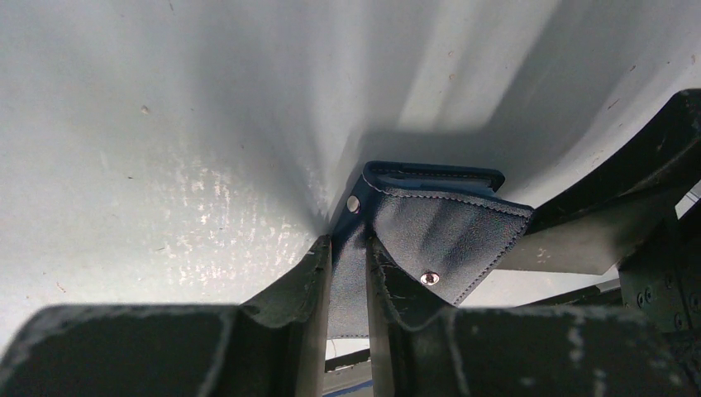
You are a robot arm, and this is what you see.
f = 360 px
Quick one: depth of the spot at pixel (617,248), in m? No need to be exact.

approximately 0.15 m

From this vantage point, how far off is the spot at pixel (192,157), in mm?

approximately 102 mm

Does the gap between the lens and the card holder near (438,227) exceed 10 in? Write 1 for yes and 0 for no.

0

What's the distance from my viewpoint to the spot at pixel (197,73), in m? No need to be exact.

approximately 0.09 m

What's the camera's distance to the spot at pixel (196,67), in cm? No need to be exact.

approximately 8 cm

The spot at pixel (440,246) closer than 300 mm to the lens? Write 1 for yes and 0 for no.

1

